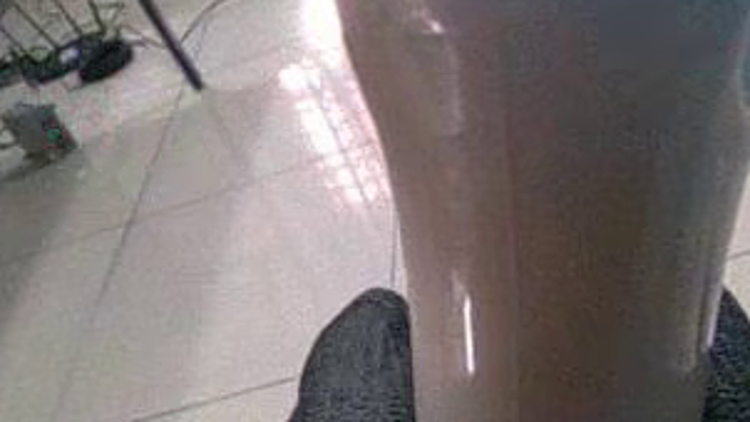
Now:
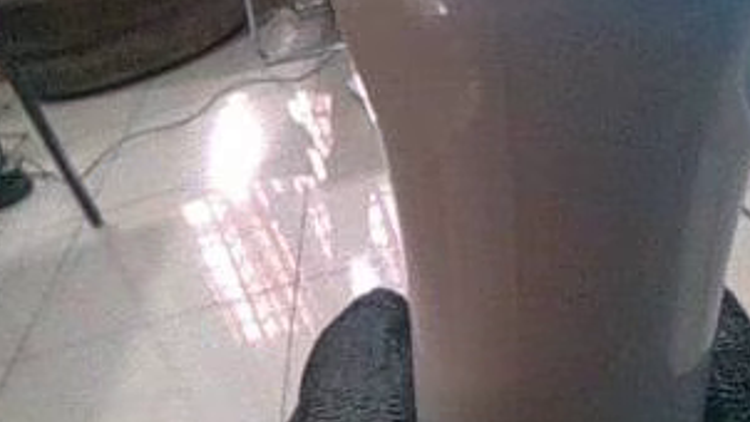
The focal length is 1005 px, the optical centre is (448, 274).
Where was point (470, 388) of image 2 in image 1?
on the gripper
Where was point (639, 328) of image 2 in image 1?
on the gripper
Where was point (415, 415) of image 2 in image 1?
on the gripper
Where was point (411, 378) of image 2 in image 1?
on the gripper
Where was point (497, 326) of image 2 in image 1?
on the gripper
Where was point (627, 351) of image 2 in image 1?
on the gripper
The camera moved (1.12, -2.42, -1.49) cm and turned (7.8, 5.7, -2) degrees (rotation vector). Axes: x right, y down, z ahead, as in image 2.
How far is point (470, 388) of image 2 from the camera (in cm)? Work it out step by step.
Same point in image 1: it moves with the camera, so can't triangulate
Depth by eye: about 6.0 cm
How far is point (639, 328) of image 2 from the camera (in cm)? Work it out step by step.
Same point in image 1: it moves with the camera, so can't triangulate
Depth by eye: about 5.7 cm
